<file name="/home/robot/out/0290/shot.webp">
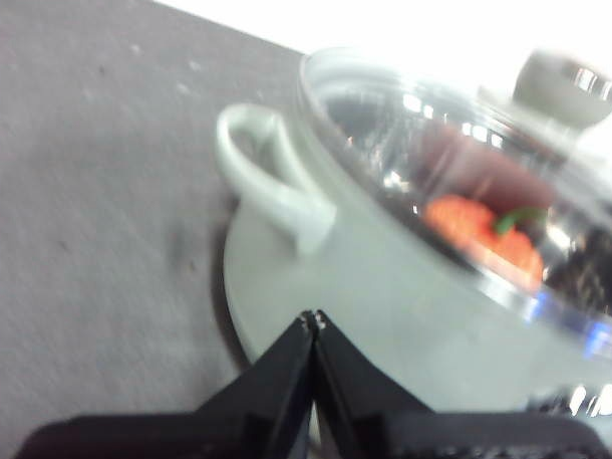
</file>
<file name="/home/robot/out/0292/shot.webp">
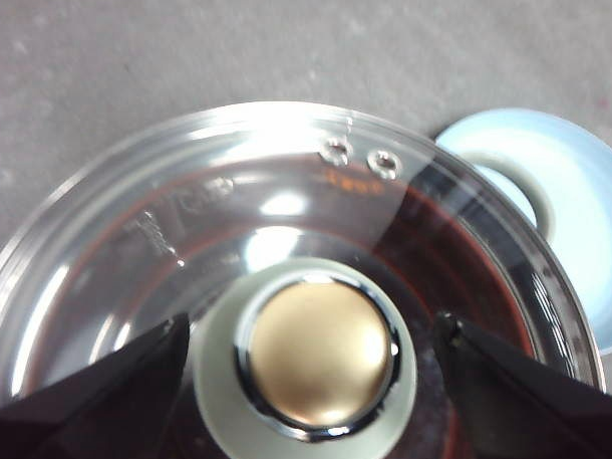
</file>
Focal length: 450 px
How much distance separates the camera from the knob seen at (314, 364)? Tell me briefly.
Maybe 111 mm.
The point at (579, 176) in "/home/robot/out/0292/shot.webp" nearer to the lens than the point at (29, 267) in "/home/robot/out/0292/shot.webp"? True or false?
False.
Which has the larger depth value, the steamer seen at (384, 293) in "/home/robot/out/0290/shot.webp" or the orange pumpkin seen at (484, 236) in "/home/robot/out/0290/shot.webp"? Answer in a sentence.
It would be the orange pumpkin.
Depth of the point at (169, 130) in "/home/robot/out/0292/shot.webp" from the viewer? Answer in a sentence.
The depth is 205 mm.
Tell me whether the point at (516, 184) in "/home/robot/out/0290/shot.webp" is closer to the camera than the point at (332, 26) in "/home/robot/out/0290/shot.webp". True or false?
True.
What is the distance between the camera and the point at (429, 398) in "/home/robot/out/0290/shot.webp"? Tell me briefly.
188 mm, roughly.
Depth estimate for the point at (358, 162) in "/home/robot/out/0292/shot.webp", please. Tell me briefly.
Estimated at 224 mm.
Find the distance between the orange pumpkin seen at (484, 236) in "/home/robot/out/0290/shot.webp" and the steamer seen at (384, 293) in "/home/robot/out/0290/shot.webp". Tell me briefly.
About 163 mm.
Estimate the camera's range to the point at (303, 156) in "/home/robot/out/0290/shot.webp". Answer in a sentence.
I'd estimate 199 mm.
